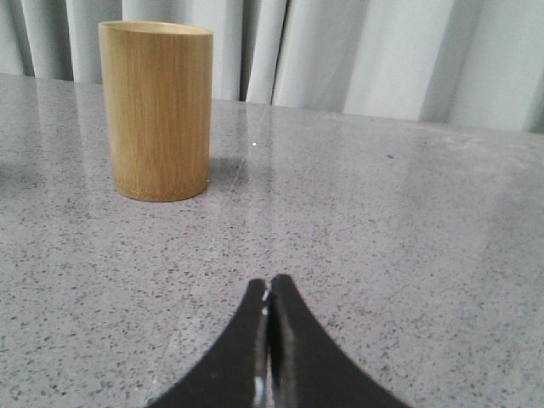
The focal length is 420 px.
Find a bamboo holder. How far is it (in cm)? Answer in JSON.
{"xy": [155, 63], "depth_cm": 28.9}
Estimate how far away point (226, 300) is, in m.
0.240
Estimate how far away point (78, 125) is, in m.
0.493
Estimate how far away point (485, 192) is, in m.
0.425
